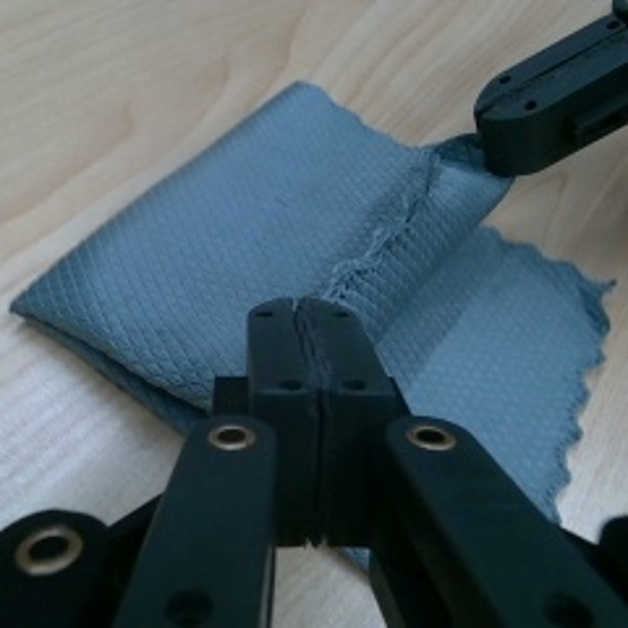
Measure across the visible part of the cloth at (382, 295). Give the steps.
Physical size ≈ 14.5 cm
Edge pixels: (112, 219), (601, 357)
Size in pixels = √((601 − 112)² + (357 − 219)²) = 508 px
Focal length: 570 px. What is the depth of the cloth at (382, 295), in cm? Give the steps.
Distance from the camera = focal length × physical size ÷ size in pixels = 570 × 14.5 ÷ 508 = 16.3 cm
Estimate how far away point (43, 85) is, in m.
0.20
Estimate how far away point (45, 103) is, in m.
0.20
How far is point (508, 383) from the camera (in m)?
0.16
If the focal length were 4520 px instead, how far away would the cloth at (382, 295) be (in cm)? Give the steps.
Distance from the camera = focal length × physical size ÷ size in pixels = 4520 × 14.5 ÷ 508 = 129.0 cm
